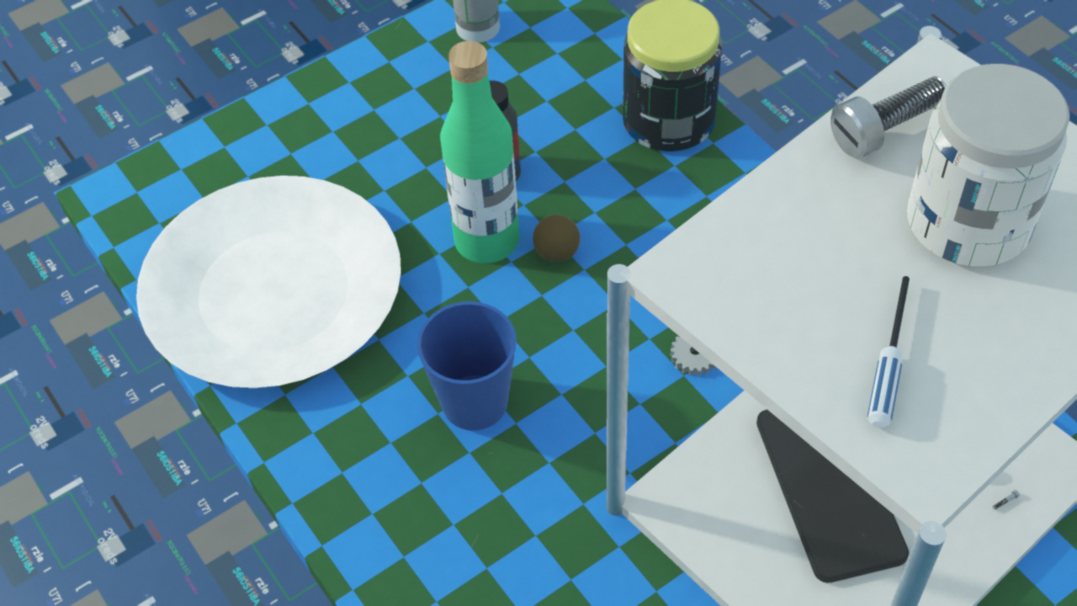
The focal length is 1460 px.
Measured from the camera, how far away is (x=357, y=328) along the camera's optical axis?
49.59 inches

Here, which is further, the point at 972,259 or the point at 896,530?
the point at 896,530

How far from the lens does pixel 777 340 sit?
88.1cm

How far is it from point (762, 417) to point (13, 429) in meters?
1.218

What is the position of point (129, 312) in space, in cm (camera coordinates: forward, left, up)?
(211.2, 59.2, -1.4)

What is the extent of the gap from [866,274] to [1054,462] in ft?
1.179

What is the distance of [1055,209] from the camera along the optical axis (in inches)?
36.71

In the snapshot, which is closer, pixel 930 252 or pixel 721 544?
pixel 930 252

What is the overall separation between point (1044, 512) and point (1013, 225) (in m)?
0.357

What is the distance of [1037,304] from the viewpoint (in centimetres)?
89.0

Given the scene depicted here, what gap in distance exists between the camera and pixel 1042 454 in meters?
1.168

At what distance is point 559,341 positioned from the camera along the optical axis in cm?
126.4

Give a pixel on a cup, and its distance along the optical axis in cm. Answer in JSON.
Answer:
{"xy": [469, 356], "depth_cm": 122.4}

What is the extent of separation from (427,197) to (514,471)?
1.002 ft

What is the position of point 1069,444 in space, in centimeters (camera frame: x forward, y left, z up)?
(117.2, -42.6, -11.4)

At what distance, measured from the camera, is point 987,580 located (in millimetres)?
1106

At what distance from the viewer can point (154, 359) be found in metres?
2.062

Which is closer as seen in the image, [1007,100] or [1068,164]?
[1007,100]
